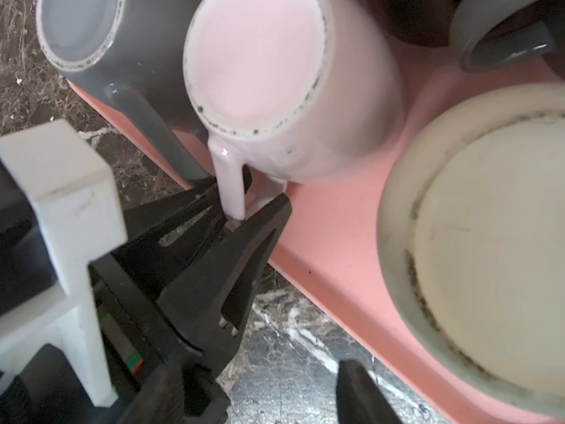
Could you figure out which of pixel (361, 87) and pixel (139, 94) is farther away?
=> pixel (139, 94)
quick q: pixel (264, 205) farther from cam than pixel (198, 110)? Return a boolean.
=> true
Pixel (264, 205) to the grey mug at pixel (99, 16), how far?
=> ~10.2cm
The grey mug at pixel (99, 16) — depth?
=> ~12.8cm
